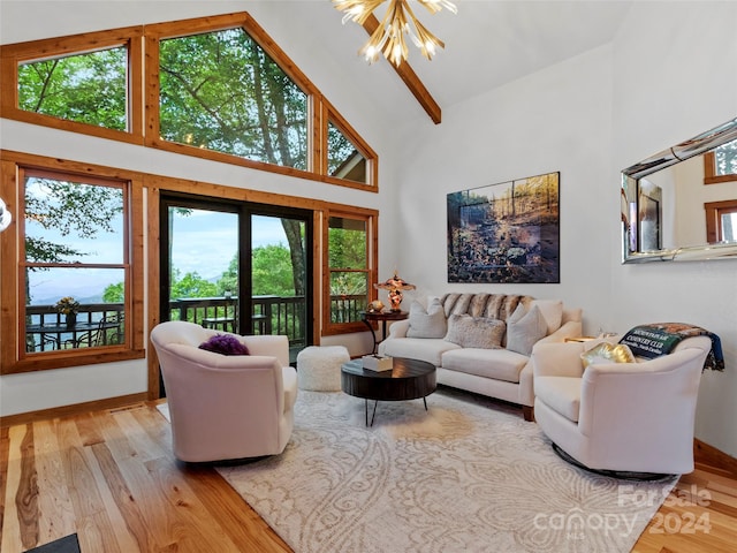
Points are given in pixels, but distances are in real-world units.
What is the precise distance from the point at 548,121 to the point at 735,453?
136 inches

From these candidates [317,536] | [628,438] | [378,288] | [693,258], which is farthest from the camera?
[378,288]

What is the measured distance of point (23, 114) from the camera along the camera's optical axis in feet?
10.6

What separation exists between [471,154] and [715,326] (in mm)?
3354

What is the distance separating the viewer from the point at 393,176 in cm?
623

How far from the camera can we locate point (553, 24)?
3947 millimetres

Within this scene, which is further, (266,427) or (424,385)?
(424,385)

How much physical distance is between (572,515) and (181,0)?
549cm

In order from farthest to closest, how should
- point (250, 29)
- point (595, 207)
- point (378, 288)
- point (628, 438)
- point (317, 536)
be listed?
point (378, 288)
point (250, 29)
point (595, 207)
point (628, 438)
point (317, 536)

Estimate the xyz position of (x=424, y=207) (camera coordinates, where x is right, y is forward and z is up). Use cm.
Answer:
(82, 578, 101)

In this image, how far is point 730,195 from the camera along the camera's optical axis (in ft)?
8.07

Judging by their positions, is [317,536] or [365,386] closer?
[317,536]

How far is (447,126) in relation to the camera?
17.9 ft

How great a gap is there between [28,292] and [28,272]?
17 centimetres

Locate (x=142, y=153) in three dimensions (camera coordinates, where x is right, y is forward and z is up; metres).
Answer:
(-2.21, 3.83, 1.20)

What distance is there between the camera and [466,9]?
4141 mm

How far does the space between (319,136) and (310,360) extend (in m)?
3.05

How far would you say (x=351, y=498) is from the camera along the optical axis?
2086 mm

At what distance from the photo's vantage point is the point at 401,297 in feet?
18.2

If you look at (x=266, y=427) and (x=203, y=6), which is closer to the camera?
(x=266, y=427)

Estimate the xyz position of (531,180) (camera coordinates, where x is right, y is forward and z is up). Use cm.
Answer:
(187, 450, 110)

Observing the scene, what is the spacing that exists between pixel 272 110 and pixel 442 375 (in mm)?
3830

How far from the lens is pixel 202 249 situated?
436 centimetres
